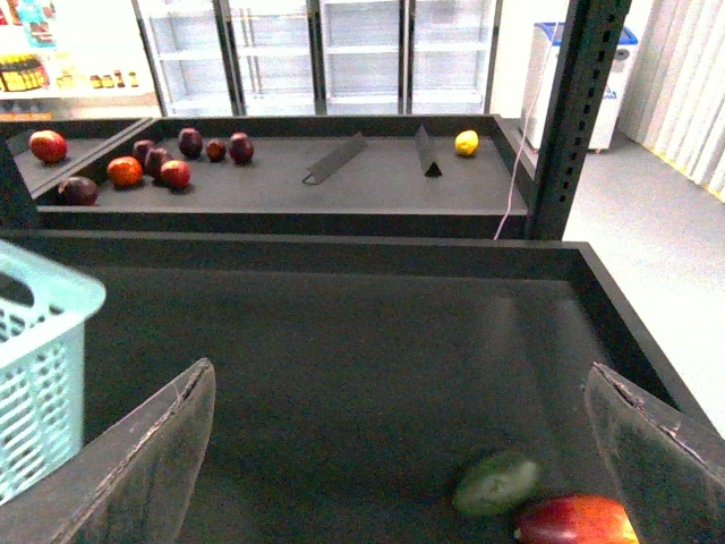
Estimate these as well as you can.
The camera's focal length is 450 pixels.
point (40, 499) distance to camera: 63 mm
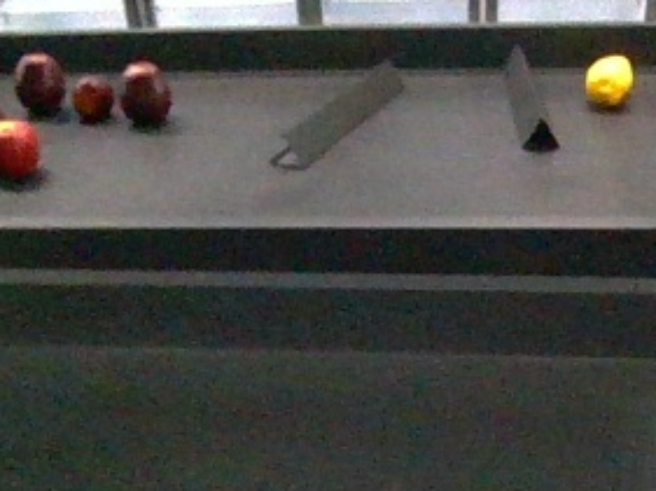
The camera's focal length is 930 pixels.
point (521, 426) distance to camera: 740 mm
